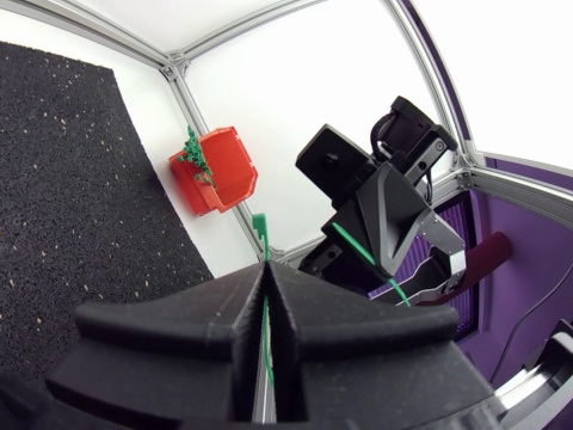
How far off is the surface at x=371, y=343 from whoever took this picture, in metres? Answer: 0.040 metres
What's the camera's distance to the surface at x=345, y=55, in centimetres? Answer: 69.9 centimetres
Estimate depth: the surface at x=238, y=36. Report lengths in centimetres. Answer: 67.2 centimetres
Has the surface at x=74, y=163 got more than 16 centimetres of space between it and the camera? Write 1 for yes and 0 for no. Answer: 1
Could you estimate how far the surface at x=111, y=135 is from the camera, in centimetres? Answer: 31.0 centimetres
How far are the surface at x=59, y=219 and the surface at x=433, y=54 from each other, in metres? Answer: 0.978 metres
